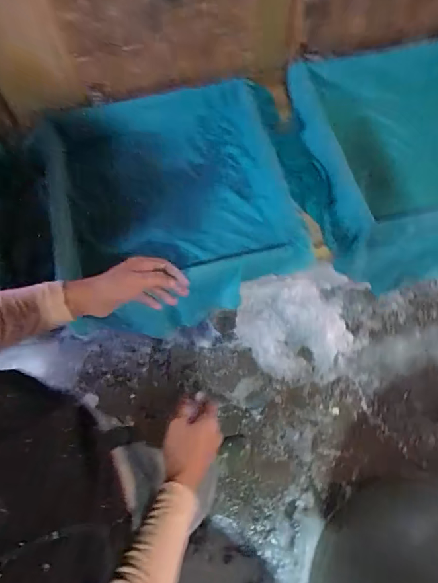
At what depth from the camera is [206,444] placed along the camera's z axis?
0.531 metres

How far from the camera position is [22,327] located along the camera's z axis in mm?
508

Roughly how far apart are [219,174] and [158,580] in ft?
2.625

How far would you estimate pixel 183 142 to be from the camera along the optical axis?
95.7cm

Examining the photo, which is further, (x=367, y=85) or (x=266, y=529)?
(x=266, y=529)

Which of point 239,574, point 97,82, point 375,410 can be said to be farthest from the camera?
point 375,410

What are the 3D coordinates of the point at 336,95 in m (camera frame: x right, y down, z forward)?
(0.299, -0.499, 1.002)

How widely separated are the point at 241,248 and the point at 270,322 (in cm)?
69.1

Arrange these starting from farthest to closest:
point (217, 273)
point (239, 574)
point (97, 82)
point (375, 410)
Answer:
point (375, 410)
point (239, 574)
point (97, 82)
point (217, 273)

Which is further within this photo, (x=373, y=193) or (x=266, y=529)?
(x=266, y=529)

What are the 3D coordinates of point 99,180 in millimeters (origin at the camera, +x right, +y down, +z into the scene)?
(-303, -283, 1000)

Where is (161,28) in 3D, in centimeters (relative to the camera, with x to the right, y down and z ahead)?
(-12.5, -57.6, 86.1)

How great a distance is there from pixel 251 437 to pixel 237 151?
3.171ft

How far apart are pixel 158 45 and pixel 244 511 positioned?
1361 mm

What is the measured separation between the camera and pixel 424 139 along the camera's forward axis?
3.116 feet

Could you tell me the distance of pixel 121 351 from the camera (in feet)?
4.924

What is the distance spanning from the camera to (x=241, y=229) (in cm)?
89.1

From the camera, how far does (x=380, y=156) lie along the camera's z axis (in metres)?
0.976

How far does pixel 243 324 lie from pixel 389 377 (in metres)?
0.573

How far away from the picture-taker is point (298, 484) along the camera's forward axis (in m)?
1.318

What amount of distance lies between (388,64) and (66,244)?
904 mm

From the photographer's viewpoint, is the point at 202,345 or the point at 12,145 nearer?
the point at 12,145

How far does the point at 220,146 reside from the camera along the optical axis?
3.103ft
